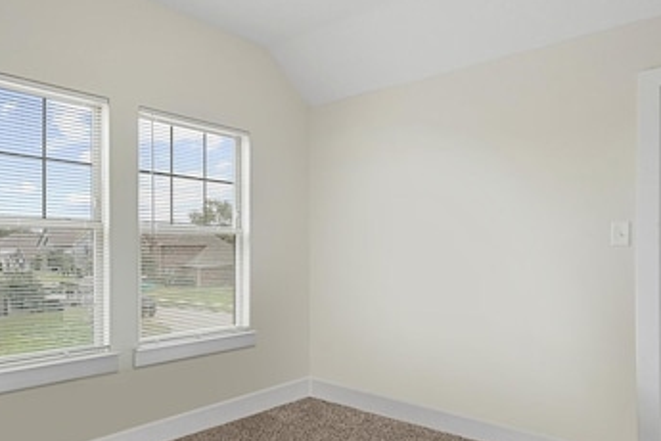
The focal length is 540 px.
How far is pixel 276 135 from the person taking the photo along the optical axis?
13.4ft

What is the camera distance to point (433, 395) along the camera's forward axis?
3560 mm

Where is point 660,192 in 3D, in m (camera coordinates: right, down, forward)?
(1.60, -0.12, 2.76)

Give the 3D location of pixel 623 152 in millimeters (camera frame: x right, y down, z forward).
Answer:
(1489, -330, 2898)

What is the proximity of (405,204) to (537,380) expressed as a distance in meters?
1.41

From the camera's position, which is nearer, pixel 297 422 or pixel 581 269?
pixel 581 269

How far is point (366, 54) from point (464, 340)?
199 centimetres

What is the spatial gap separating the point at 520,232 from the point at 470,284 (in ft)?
1.47

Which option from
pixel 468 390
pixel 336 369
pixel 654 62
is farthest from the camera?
pixel 336 369

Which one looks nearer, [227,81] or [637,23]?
[637,23]

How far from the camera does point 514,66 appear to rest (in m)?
3.34

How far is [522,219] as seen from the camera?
3.25m

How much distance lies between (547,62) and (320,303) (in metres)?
2.25

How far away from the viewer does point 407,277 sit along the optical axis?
3.75 m

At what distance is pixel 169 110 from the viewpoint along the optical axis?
333cm

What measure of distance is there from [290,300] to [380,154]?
4.20ft

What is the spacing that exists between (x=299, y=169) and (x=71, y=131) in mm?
1775

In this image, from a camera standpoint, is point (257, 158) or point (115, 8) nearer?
point (115, 8)

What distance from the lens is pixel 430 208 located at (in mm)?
3668

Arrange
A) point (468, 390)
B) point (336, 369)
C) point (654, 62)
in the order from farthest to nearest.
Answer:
point (336, 369) > point (468, 390) > point (654, 62)

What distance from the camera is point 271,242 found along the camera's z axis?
3.99m

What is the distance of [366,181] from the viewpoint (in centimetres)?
399

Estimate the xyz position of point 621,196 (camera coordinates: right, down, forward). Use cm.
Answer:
(149, -11, 289)
